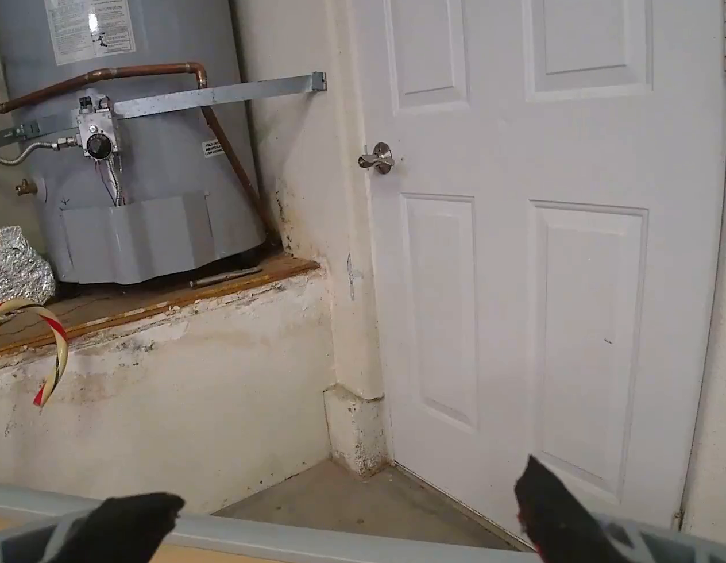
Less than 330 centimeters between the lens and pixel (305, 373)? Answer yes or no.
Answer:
yes
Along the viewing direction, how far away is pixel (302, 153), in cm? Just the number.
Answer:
152.2
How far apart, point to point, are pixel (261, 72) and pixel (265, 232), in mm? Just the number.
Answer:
439
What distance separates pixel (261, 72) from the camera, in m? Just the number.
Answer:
1.549
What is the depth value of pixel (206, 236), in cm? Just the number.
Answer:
143.2
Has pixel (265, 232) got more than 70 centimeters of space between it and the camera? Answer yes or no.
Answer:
yes
